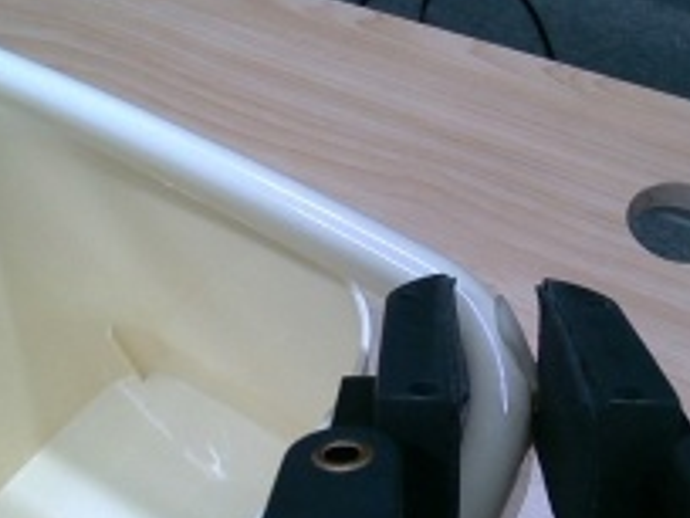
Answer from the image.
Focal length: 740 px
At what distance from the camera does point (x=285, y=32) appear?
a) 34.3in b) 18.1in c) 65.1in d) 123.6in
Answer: b
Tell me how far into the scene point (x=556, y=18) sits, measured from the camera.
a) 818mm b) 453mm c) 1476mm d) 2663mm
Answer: c
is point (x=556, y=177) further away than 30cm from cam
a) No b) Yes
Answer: b
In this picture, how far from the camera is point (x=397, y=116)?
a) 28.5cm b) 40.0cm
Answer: b
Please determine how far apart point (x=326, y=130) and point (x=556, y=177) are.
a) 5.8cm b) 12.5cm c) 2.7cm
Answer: b
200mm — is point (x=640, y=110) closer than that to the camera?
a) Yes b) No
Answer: b
